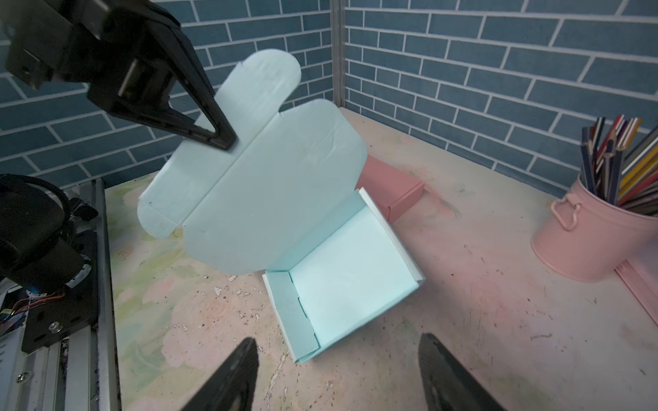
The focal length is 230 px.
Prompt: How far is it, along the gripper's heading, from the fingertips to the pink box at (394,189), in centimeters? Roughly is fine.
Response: 33 centimeters

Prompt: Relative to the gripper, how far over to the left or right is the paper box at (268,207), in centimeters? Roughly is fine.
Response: Left 6 centimeters

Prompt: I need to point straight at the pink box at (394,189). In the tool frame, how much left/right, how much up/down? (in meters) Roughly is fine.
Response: Right 0.11 meters / down 0.06 meters

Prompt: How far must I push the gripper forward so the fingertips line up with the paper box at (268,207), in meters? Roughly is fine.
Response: 0.15 meters

